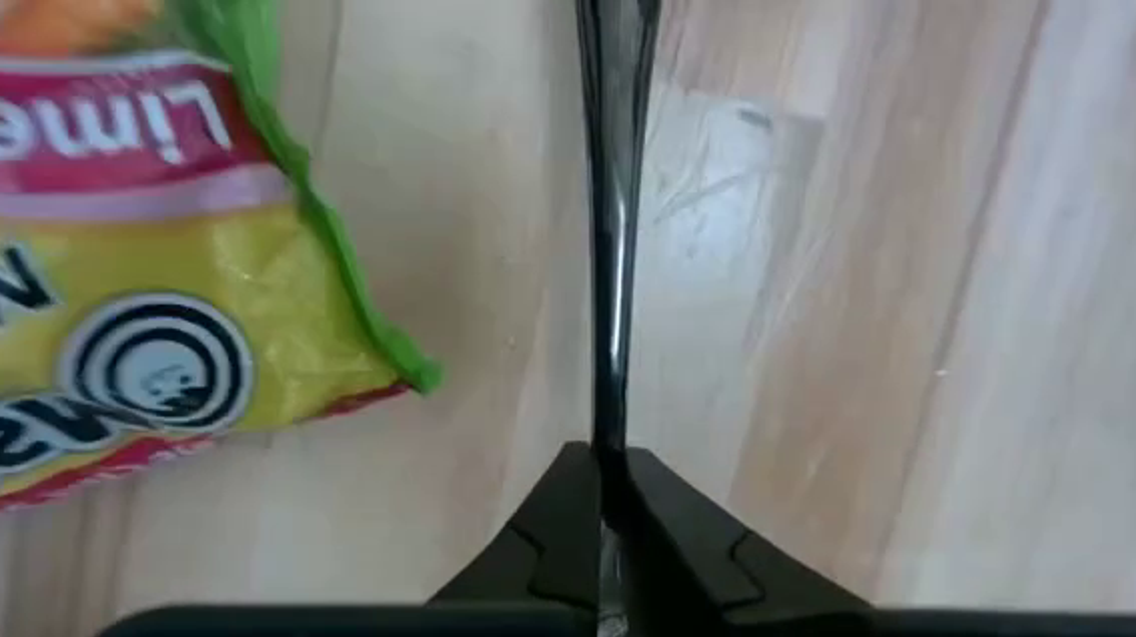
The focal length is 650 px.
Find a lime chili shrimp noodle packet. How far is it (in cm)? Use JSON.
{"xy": [91, 301], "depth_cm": 8.4}
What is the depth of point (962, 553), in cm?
13.4
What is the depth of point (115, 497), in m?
0.120
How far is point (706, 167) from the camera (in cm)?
11.8
